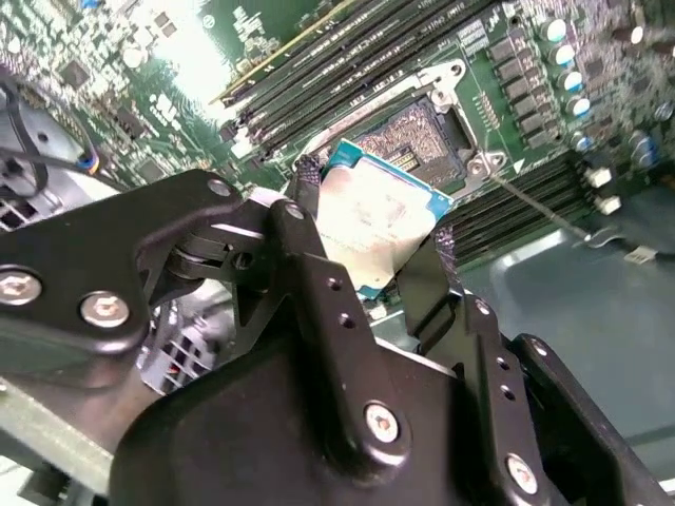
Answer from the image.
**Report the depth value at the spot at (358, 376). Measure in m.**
0.067 metres.

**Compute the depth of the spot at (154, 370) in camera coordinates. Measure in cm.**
28.3 centimetres.

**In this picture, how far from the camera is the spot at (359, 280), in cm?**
15.9 centimetres.

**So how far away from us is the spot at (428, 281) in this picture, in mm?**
139 millimetres.

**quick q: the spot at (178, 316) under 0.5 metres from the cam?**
Yes.

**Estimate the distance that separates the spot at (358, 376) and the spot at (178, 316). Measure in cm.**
28.1 centimetres.

